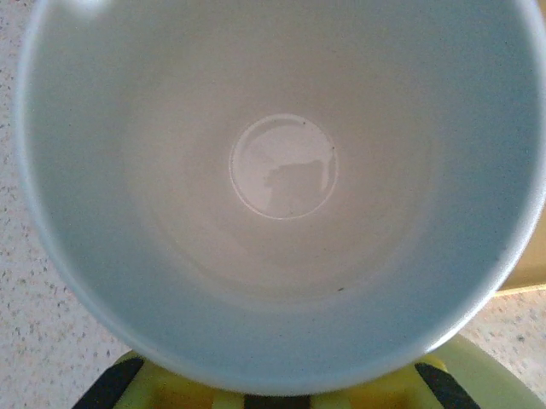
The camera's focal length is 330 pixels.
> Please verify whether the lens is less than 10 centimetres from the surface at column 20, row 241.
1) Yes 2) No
2) No
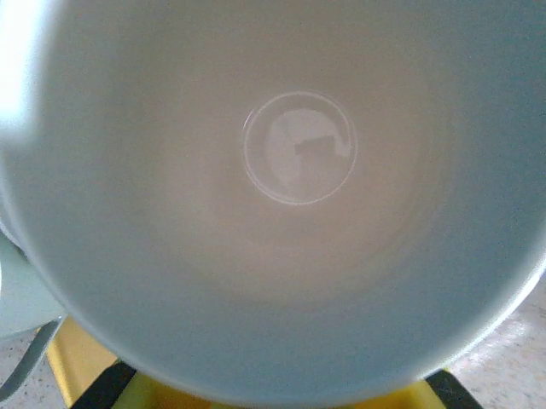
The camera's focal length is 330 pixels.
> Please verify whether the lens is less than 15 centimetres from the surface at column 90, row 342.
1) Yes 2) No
2) No
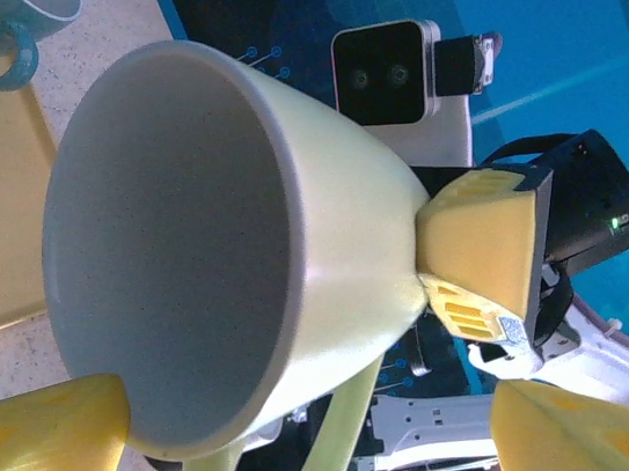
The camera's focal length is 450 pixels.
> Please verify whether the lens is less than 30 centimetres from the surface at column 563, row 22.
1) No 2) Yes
1) No
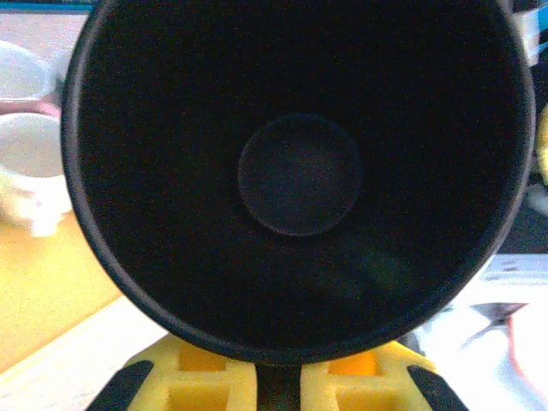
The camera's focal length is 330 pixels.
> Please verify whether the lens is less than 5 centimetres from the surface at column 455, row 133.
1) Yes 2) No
2) No
